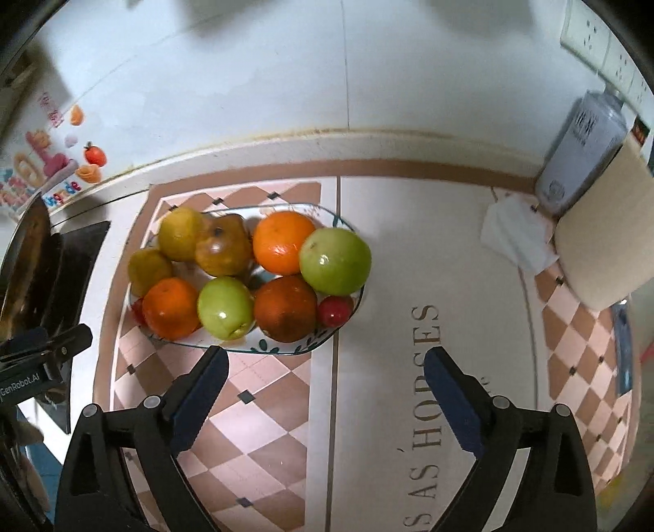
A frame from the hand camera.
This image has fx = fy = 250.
Prompt: open gripper how much for the brownish fruit located at (285, 303)? (Unit: m)
Response: 0.05

Prompt: For a two-finger grasp, how wide is the large green apple located at (334, 259)? (Unit: m)
Response: 0.06

